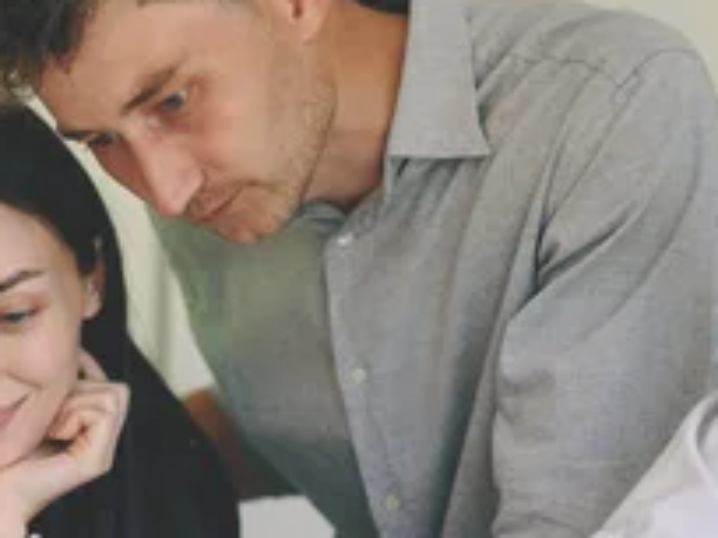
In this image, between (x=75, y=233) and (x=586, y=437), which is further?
(x=75, y=233)

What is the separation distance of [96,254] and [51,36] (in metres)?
0.33

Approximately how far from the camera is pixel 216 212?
6.11 ft

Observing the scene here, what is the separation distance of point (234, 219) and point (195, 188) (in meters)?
0.06

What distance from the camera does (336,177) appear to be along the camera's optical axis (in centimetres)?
192

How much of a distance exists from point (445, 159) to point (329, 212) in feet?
0.36

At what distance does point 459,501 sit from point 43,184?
0.41 metres

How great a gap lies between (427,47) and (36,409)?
1.35 ft

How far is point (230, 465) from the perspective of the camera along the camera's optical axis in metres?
2.17

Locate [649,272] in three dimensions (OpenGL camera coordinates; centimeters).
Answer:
(19, 0, -173)

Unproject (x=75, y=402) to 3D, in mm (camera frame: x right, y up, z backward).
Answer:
(-218, -103, -2011)

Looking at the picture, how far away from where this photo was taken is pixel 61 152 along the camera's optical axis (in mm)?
2025

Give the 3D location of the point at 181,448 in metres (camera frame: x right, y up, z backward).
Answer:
(-0.14, -0.14, -2.08)

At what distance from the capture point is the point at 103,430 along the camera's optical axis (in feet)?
6.54

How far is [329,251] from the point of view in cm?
192

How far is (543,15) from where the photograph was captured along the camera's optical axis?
1.92 meters

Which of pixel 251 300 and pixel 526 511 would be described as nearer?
pixel 526 511

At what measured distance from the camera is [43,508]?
6.60ft

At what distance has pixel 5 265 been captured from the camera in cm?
196

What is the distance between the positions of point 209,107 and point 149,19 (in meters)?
0.08
